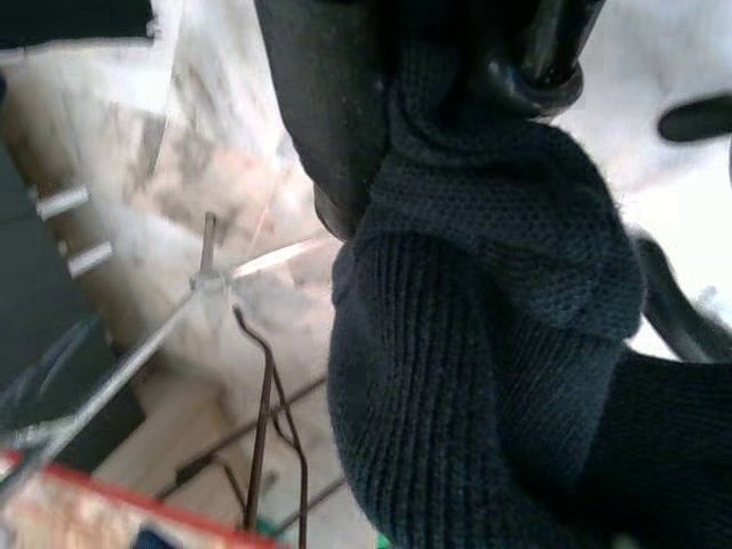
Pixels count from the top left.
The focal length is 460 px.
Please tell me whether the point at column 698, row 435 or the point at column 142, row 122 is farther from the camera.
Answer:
The point at column 142, row 122
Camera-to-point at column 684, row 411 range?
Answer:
6.9 centimetres
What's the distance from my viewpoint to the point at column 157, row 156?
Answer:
117.3 centimetres
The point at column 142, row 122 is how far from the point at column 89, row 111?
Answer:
17.6 centimetres
